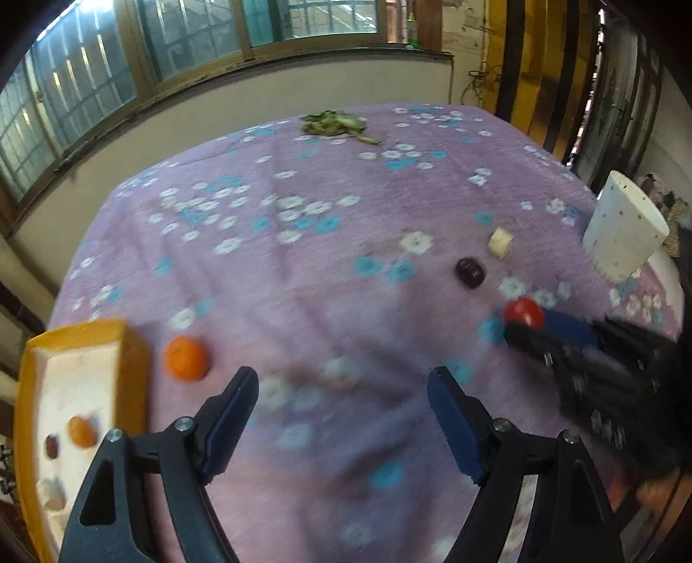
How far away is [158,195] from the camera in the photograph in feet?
1.052

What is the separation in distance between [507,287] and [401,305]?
0.101 metres

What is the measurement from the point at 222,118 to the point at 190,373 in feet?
3.682

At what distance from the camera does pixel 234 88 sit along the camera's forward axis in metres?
0.752

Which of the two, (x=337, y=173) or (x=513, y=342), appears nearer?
(x=513, y=342)

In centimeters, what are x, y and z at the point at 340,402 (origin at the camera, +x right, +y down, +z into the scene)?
(-0.1, 6.6, 16.0)

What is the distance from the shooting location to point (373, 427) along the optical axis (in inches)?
5.91

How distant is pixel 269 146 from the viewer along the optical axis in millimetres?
375

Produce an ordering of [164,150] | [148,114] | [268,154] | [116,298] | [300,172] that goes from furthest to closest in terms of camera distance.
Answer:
[164,150] > [148,114] > [268,154] > [300,172] > [116,298]

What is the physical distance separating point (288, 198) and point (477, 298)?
221 mm

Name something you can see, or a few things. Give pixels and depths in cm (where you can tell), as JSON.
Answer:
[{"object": "white floor", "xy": [78, 383]}, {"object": "round orange fruit", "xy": [187, 358], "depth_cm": 16.1}, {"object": "smaller orange fruit", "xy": [81, 430]}]

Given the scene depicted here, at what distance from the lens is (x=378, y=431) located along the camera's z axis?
14.8cm

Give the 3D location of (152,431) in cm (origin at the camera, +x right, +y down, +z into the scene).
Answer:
(-15.0, 10.5, 15.1)

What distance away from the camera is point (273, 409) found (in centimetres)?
16.0

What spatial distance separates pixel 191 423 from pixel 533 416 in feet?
0.664

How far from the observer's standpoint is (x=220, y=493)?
5.05 inches

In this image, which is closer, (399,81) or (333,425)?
(333,425)

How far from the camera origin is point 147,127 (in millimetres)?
725
